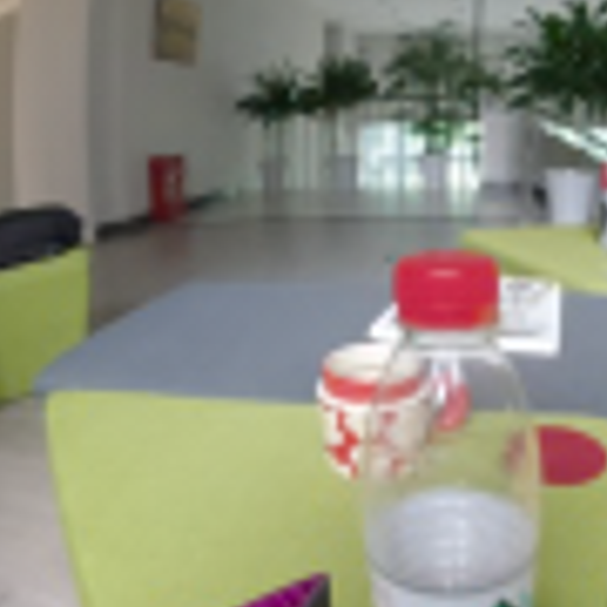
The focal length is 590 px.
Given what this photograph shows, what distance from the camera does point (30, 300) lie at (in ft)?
5.269

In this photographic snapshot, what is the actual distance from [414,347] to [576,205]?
12.642 feet

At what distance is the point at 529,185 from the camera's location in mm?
5772

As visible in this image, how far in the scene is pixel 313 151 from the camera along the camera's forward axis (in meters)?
6.825

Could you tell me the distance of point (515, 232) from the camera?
1.513m

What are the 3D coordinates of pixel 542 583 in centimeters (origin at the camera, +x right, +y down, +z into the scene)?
(14.1, 17.4, 31.5)

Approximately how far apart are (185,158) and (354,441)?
17.401ft

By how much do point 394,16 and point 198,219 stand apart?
4006 millimetres

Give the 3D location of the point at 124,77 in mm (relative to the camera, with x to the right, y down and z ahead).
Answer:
(-1695, -1975, 4794)

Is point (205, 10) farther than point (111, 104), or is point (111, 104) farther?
point (205, 10)

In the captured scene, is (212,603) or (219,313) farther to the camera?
(219,313)

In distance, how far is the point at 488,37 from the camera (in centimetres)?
674.6

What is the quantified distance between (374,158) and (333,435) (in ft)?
21.179

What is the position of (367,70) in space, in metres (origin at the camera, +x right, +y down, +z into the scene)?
(0.551, -2.456, 5.895)

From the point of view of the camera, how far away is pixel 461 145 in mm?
5912

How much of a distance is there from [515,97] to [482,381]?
13.893 feet

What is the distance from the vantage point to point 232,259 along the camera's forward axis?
3522mm

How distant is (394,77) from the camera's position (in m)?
5.974

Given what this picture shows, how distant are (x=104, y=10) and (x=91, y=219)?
179.6 centimetres

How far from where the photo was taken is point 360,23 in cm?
732.1

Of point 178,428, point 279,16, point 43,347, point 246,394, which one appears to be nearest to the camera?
point 178,428

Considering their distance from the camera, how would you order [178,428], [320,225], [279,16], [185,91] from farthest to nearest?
1. [279,16]
2. [185,91]
3. [320,225]
4. [178,428]

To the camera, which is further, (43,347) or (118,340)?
(43,347)
